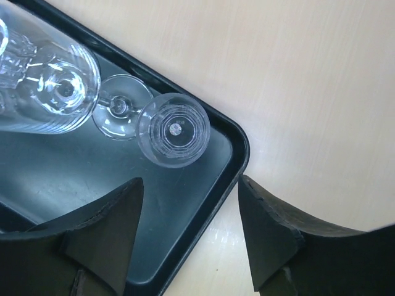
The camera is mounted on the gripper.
**How far to go forward till I'm level with the tray at column 242, row 148?**
In the pointing direction, the distance still to close between the jaws and the tray at column 242, row 148 is 3.4 inches.

**How far left or right of the fingertips is the tray at column 242, row 148?**
Centering the tool tip on the tray at column 242, row 148 calls for a sideways translation of 2.1 inches to the right.

